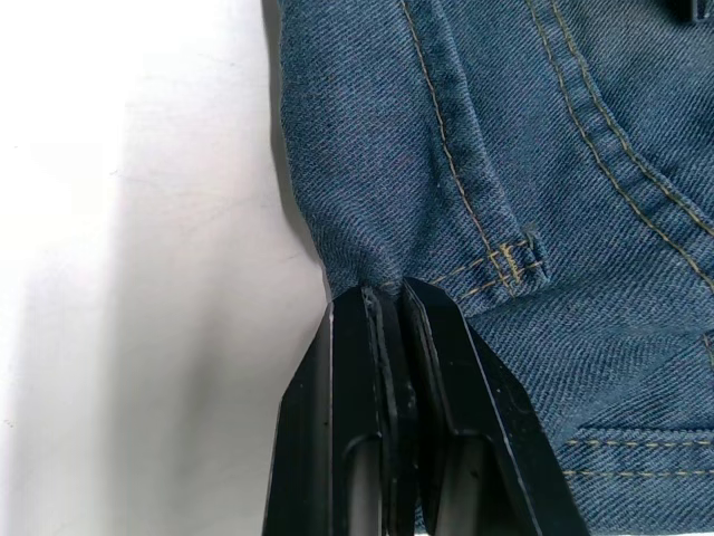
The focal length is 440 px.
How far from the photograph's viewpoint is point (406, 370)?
0.218 feet

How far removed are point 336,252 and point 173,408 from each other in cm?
5.1

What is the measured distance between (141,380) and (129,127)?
0.06 m

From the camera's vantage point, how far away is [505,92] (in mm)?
108

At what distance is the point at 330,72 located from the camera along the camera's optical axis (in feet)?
0.32

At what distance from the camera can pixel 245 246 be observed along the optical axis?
0.361 ft

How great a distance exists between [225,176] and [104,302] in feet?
0.14

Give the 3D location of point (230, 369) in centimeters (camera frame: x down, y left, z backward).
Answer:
(2.4, 2.9, -10.3)

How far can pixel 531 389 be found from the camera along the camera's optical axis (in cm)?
8.9

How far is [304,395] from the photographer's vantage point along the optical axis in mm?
62

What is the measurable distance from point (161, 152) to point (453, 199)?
0.07m

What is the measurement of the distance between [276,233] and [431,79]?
0.05 metres

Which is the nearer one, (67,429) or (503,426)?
(503,426)

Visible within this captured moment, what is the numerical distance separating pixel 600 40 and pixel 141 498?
15.7cm

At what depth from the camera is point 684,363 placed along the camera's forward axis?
0.320 feet

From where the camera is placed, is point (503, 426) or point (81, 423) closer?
point (503, 426)

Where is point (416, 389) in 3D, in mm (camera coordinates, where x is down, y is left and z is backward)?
(19, -10, -67)

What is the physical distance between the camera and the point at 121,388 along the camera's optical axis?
0.10 m

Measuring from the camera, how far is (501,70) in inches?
4.28

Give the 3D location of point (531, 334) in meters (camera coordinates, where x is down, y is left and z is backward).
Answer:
(0.015, -0.038, -0.092)

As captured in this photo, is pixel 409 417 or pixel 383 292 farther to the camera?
pixel 383 292
